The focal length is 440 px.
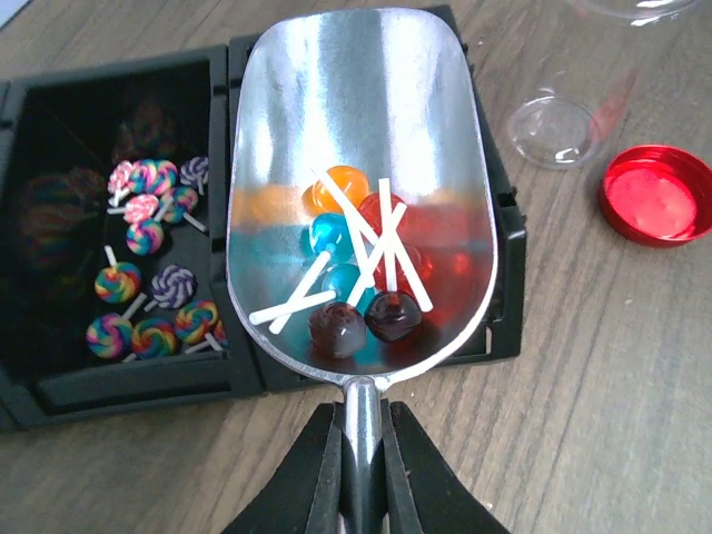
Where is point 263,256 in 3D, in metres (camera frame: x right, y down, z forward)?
(-0.024, -0.004, 0.109)

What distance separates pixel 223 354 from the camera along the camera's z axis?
202 millimetres

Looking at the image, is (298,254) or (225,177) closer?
(298,254)

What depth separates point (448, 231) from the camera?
0.353 ft

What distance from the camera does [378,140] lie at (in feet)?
0.411

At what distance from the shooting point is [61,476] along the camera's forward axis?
0.228 metres

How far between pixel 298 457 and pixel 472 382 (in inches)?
6.96

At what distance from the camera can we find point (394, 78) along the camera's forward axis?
0.415ft

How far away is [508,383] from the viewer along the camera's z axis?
8.95 inches

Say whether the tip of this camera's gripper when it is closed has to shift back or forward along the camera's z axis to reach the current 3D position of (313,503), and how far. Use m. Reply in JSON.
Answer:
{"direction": "back", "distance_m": 0.038}

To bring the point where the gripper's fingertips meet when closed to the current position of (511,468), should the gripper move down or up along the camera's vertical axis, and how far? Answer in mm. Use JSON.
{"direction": "down", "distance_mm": 62}

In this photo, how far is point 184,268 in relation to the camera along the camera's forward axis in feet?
0.864

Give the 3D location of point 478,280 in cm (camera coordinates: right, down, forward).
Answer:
(2.6, 0.2, 9.5)

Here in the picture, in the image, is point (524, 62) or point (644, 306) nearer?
point (644, 306)

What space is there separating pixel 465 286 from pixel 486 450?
0.150 metres

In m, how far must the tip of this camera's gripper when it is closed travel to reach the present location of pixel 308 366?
0.020

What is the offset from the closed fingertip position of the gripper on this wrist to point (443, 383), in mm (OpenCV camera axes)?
(43, 25, 135)

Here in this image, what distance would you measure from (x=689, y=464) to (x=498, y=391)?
92 millimetres

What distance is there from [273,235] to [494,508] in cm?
17.6

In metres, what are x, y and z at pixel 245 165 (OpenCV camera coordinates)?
(-0.029, -0.027, 0.110)

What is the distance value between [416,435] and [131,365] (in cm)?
17.3

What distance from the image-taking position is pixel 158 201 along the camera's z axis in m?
0.280

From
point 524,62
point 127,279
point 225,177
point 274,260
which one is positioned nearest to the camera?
point 274,260

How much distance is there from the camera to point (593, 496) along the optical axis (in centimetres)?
20.4

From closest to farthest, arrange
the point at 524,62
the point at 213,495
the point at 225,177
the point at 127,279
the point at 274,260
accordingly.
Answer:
the point at 274,260 < the point at 225,177 < the point at 213,495 < the point at 127,279 < the point at 524,62

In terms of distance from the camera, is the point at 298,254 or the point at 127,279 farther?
the point at 127,279

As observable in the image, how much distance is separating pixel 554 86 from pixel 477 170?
0.824 feet
